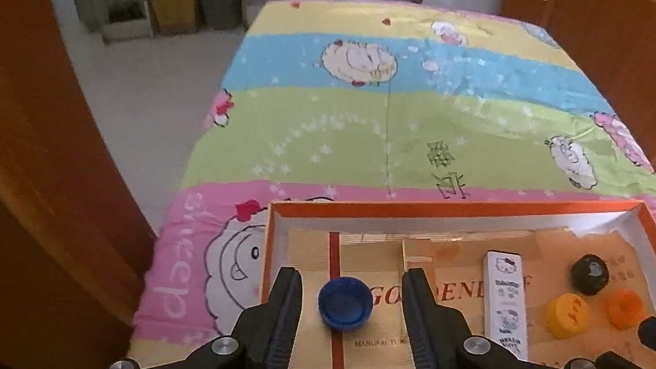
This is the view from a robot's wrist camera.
Operator: For my lab report, what is the width of the blue bottle cap near (346, 301)?
Robot: 3cm
Operator: Say the depth of the blue bottle cap near (346, 301).
(A) 4cm
(B) 11cm
(C) 6cm
(D) 19cm
Robot: D
